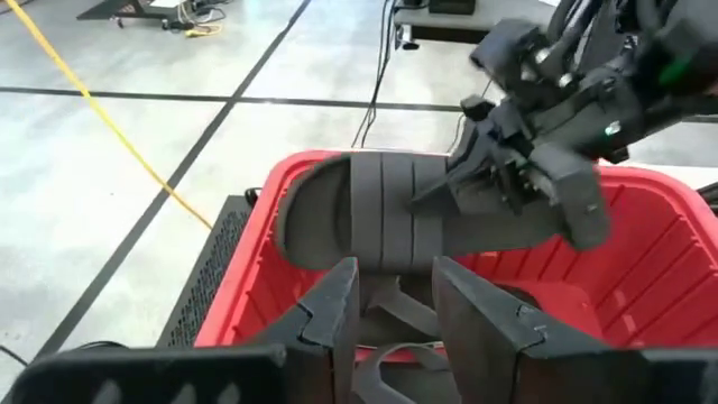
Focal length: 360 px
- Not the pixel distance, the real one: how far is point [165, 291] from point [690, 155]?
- Roughly 9.2 feet.
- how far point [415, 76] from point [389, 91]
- Just about 1.0 feet.
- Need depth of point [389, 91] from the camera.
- Roughly 8.5 feet from the viewpoint.
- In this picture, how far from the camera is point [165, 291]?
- Maybe 4.9 feet.
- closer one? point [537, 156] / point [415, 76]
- I'd say point [537, 156].
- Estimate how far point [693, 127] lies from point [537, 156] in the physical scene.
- 9.2 feet
